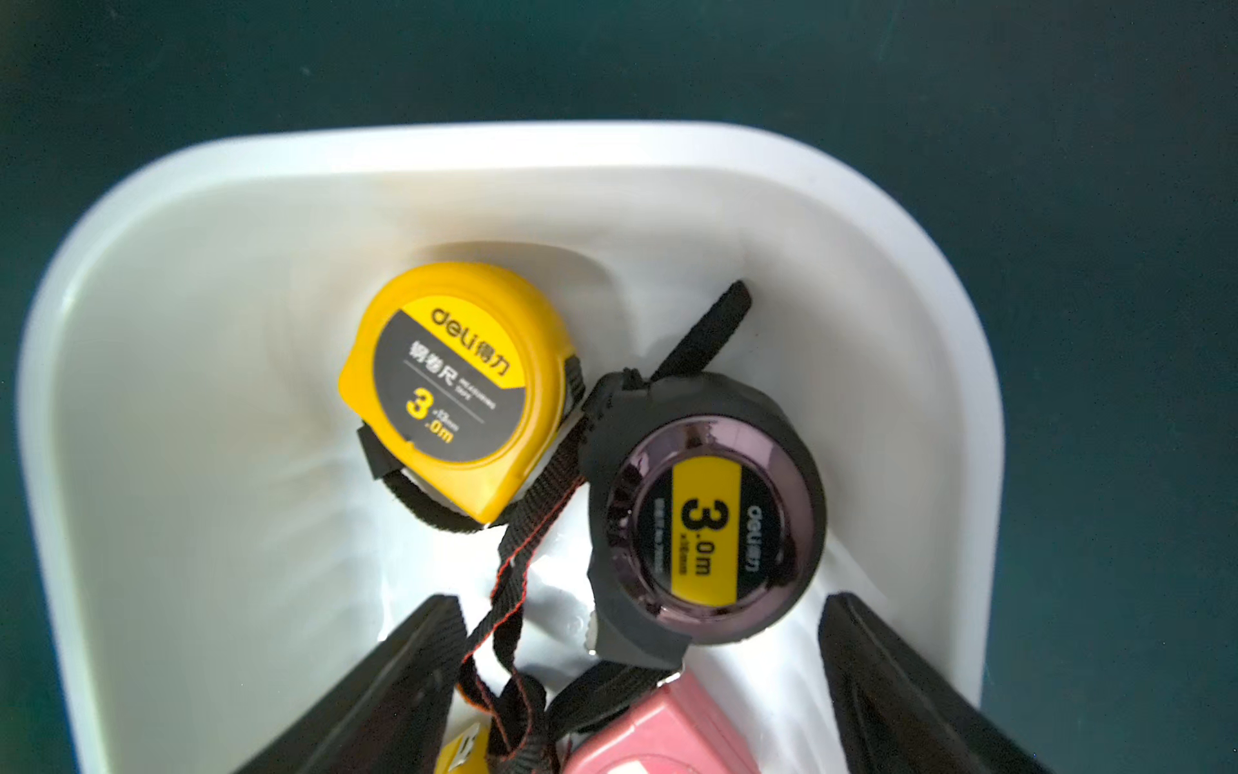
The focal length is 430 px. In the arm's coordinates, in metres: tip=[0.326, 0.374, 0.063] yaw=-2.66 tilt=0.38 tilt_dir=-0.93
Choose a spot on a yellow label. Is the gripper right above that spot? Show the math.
Yellow label: at (703, 476)
Going straight down, the gripper lands at: (632, 610)
Offset right in the image ≈ 0.016 m
Offset up in the image ≈ 0.030 m
Image right, in the arm's axes = (cos(yaw), sin(yaw)) = (cos(-2.66), sin(-2.66)) = (-0.886, -0.463)
Image up, in the arm's axes = (-sin(yaw), cos(yaw)) = (0.463, -0.886)
Move = offset right × image right + offset up × image up = 0.016 × (-0.886, -0.463) + 0.030 × (0.463, -0.886) = (0.000, -0.034) m
Target = tip + move = (0.326, 0.374) + (0.000, -0.034) = (0.326, 0.340) m
Distance to move = √(0.000² + (-0.034)²) = 0.034 m
Lined up (within 0.02 m)? 0.034 ≥ 0.02, so no
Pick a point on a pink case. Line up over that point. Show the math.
Pink case: at (672, 734)
Going straight down, the gripper lands at: (632, 610)
Offset right in the image ≈ 0.011 m
Offset up in the image ≈ -0.050 m
Image right, in the arm's axes = (cos(yaw), sin(yaw)) = (cos(-2.66), sin(-2.66)) = (-0.886, -0.463)
Image up, in the arm's axes = (-sin(yaw), cos(yaw)) = (0.463, -0.886)
Move = offset right × image right + offset up × image up = 0.011 × (-0.886, -0.463) + (-0.050) × (0.463, -0.886) = (-0.033, 0.039) m
Target = tip + move = (0.326, 0.374) + (-0.033, 0.039) = (0.293, 0.413) m
Distance to move = √((-0.033)² + 0.039²) = 0.051 m
Lined up to begin with (within 0.02 m)? 0.051 ≥ 0.02, so no
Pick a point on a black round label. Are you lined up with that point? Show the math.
Black round label: at (707, 522)
Going straight down, the gripper lands at: (632, 610)
Offset right in the image ≈ 0.017 m
Offset up in the image ≈ 0.020 m
Image right, in the arm's axes = (cos(yaw), sin(yaw)) = (cos(-2.66), sin(-2.66)) = (-0.886, -0.463)
Image up, in the arm's axes = (-sin(yaw), cos(yaw)) = (0.463, -0.886)
Move = offset right × image right + offset up × image up = 0.017 × (-0.886, -0.463) + 0.020 × (0.463, -0.886) = (-0.006, -0.026) m
Target = tip + move = (0.326, 0.374) + (-0.006, -0.026) = (0.320, 0.348) m
Distance to move = √((-0.006)² + (-0.026)²) = 0.027 m
Lined up (within 0.02 m)? 0.027 ≥ 0.02, so no
